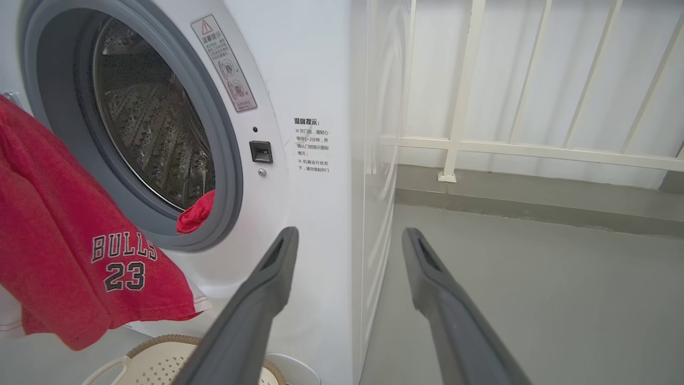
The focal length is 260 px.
Compute the depth of point [281, 21] in camera coordinates. Roughly is fine.
=> 18 centimetres
What depth would a depth sensor at the camera report for point [346, 307]? Roughly is fine.
=> 32 centimetres
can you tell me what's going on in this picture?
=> a gripper is in front of an open white washing machine with red clothing hanging at its door and a basket below, next to a white railing.
Estimate depth: point [416, 97]. Roughly is fine.
=> 113 centimetres
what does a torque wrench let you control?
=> it lets you control how tightly a bolt or nut is fastened.
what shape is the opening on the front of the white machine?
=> it's round.
Quick one: depth of the white railing @ [465, 145]? Roughly is fine.
=> 109 centimetres
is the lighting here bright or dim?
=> bright and fairly even
